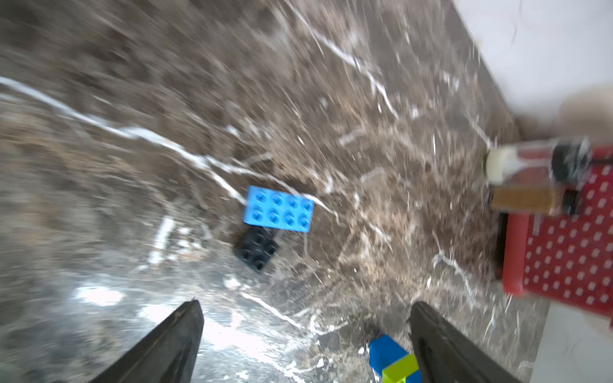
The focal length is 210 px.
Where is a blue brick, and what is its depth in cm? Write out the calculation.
Location: (275, 209)
Edges: (247, 204), (311, 216)
Span in pixels = √((311 − 247)² + (216 − 204)²) = 65 px
Real span ≈ 6.5 cm
Depth = focal length × real span / span in pixels = 210 × 6.5 / 65 = 21.0 cm
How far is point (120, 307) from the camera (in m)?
0.17
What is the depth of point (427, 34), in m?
0.31
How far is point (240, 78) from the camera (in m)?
0.20
